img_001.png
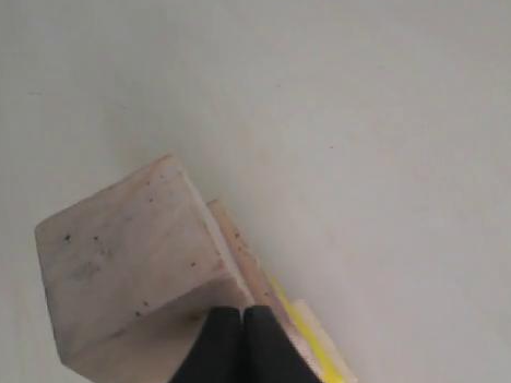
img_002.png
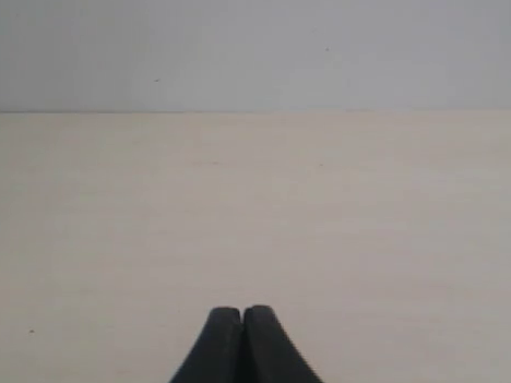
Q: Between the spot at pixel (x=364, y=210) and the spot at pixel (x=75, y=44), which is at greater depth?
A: The spot at pixel (x=75, y=44)
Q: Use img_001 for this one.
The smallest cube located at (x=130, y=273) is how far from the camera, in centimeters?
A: 11.7 centimetres
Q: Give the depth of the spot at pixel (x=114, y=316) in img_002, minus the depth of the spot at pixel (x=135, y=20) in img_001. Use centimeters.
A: -21.2 centimetres
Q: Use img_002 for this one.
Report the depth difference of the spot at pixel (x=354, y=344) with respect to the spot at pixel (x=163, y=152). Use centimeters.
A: -24.1 centimetres
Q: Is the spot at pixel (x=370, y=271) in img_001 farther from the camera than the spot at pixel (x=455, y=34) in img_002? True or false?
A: False
